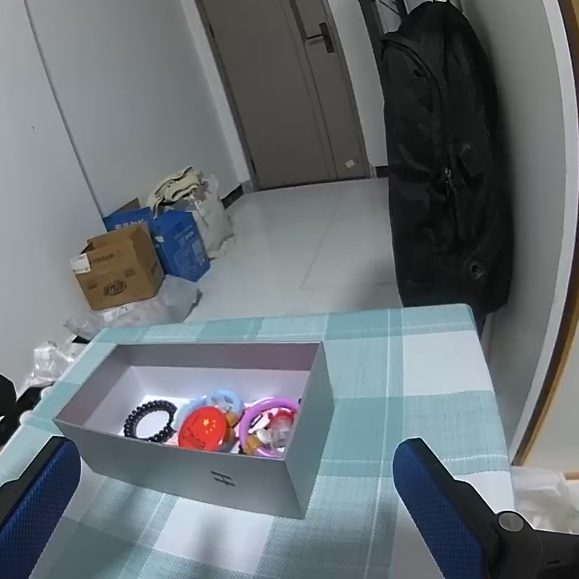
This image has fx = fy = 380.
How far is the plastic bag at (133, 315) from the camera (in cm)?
136.2
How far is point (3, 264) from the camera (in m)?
1.018
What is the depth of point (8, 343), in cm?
104.3
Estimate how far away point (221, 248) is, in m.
1.760
